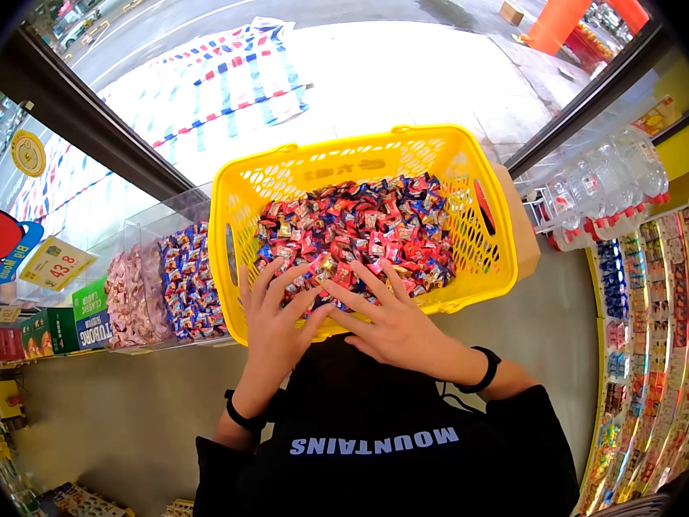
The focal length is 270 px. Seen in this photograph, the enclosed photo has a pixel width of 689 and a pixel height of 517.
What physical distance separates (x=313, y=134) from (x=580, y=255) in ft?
8.55

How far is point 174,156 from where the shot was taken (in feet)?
6.11

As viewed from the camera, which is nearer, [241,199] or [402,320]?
[402,320]

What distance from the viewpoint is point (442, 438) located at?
0.20 metres

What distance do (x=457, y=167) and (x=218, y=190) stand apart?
44.3cm

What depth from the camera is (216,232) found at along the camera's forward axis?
383 millimetres

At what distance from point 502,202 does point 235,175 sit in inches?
18.02

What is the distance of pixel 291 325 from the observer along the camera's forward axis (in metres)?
0.29

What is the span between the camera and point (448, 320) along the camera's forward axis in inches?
79.31

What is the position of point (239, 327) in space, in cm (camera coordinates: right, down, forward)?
(-15.6, 10.2, 36.1)

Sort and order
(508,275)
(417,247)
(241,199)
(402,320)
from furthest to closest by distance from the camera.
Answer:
(417,247) → (241,199) → (508,275) → (402,320)

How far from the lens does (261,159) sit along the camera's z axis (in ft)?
1.33

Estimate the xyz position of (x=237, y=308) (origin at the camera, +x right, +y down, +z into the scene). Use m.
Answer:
(-0.162, 0.075, 0.372)

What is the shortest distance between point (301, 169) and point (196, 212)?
299 mm

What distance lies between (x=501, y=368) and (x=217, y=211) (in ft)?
1.67

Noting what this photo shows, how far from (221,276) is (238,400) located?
0.19 m

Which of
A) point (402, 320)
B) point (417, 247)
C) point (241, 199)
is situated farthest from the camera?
point (417, 247)

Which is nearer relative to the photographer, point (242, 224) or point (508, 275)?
point (508, 275)

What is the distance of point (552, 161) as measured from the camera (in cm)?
129.5

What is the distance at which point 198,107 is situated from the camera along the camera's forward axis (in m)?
1.87

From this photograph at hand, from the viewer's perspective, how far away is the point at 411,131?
1.329 feet

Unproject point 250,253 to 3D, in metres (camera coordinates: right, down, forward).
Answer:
(-0.181, -0.011, 0.491)

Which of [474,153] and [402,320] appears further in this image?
[474,153]
